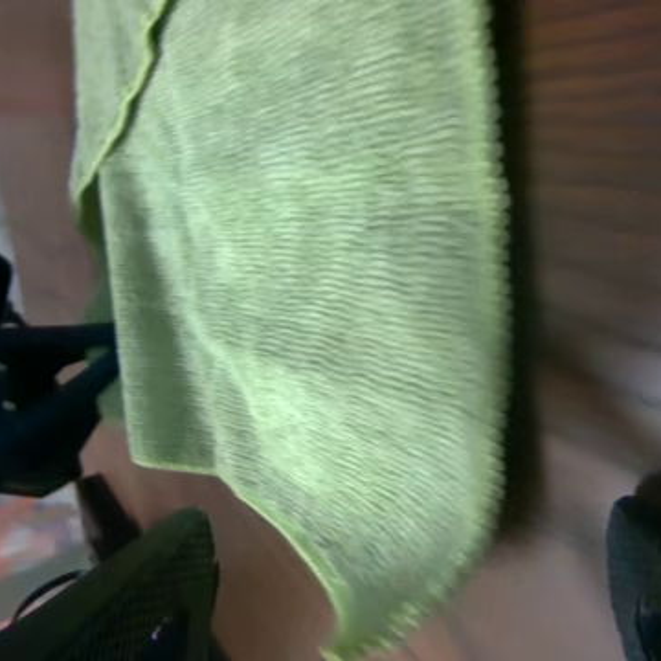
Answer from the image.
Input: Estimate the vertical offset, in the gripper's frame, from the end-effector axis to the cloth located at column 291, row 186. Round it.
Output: Move the gripper 4 cm up.
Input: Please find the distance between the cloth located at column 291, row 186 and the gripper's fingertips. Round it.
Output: 10 cm away.
